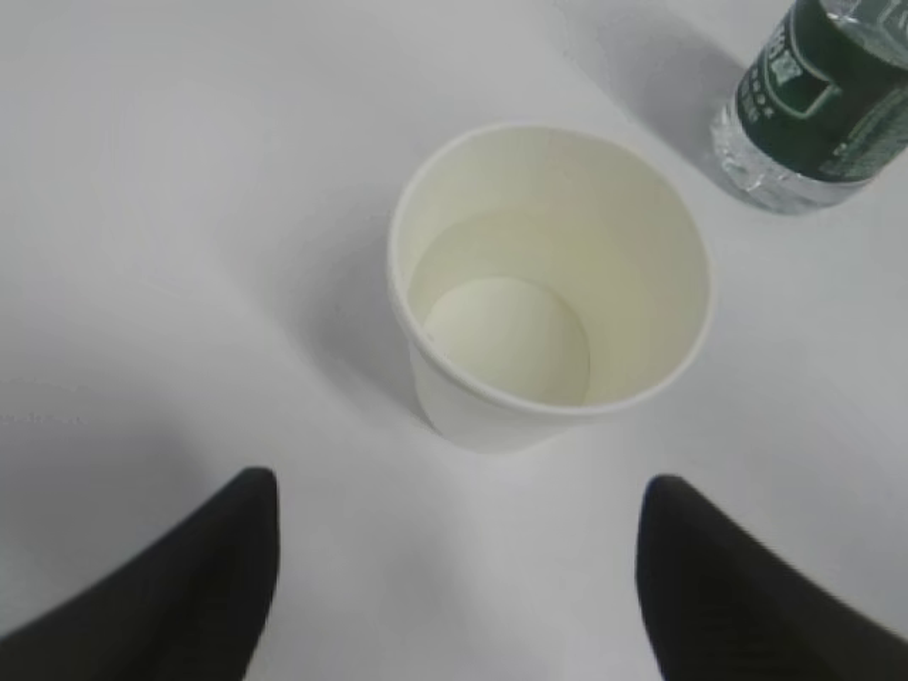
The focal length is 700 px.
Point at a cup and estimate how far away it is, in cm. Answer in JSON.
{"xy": [549, 273], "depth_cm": 23.2}
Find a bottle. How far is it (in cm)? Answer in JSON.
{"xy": [812, 124], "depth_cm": 23.3}
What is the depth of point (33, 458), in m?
0.20
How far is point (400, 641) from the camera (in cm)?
19.5
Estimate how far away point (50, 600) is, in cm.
19.0
